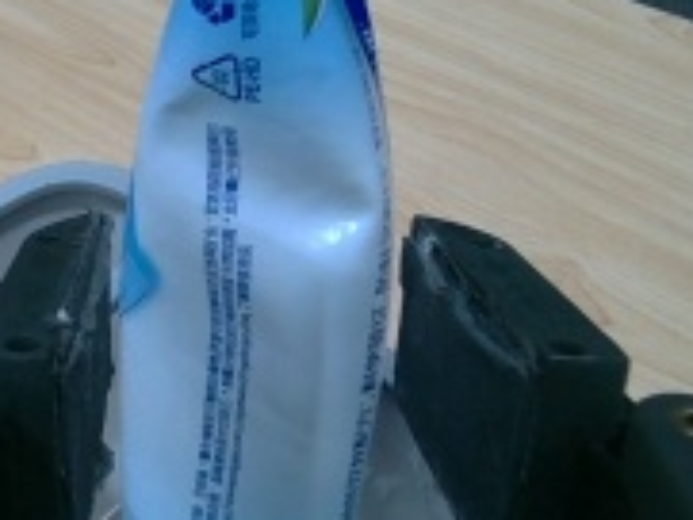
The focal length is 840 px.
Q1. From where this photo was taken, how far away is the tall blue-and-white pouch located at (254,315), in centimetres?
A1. approximately 11.9 centimetres

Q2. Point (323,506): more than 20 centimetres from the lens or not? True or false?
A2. false

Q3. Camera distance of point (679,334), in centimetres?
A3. approximately 28.8 centimetres

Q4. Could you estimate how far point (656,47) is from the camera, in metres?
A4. approximately 0.383 metres

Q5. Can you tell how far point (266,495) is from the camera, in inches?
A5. approximately 5.0 inches

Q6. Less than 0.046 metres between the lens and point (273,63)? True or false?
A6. false

